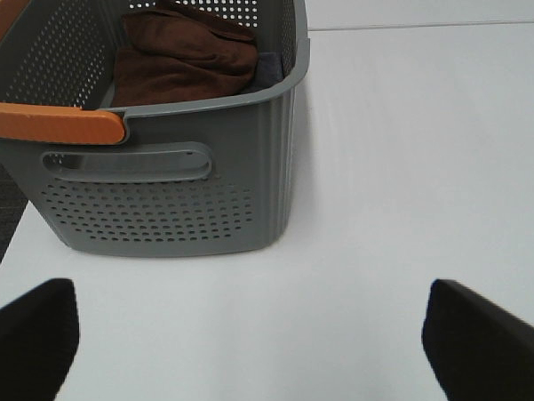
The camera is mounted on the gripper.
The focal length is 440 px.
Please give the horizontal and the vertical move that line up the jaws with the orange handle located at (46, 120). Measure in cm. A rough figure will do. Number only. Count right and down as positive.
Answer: (-12, -2)
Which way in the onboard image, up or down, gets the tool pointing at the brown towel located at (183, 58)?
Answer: up
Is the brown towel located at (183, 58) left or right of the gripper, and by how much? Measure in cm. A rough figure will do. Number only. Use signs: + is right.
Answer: -8
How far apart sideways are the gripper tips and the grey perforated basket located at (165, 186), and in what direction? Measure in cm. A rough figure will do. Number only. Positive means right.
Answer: -6
